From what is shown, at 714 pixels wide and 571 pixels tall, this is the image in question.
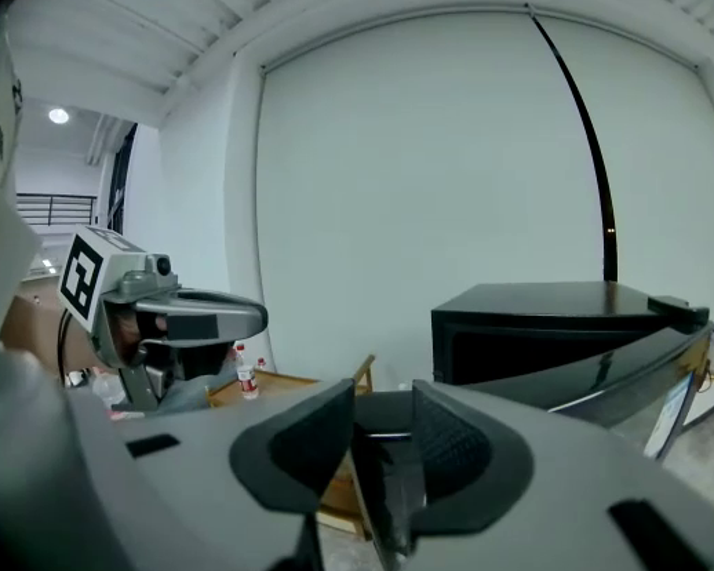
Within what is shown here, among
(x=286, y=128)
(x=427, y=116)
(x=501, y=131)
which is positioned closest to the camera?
(x=501, y=131)

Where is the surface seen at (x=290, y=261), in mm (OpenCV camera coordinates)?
(-350, -124, 1072)

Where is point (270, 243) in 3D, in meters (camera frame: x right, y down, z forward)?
(-0.476, -0.227, 1.109)

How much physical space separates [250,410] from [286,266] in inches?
42.59

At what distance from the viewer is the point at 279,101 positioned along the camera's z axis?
1008 millimetres

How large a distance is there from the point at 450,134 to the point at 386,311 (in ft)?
2.73

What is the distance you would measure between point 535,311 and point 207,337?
0.37 m

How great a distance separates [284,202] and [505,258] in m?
1.09

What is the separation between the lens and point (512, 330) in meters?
0.24

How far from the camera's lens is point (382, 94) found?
788mm

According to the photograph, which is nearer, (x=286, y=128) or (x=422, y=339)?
(x=422, y=339)

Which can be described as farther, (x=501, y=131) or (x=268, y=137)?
(x=268, y=137)

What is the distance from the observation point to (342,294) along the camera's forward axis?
0.98 metres

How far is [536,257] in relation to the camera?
66.1cm

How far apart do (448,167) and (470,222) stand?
0.833 feet

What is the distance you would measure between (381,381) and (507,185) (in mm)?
1054

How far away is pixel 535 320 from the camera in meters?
0.21

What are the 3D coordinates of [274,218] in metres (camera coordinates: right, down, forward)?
(-0.451, -0.359, 1.082)

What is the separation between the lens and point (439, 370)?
0.32m

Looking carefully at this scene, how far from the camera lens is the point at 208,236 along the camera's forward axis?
3.416ft

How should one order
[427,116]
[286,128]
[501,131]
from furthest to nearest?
[286,128]
[427,116]
[501,131]

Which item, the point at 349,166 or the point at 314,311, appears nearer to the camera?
the point at 349,166

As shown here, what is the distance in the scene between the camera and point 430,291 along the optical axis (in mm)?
838
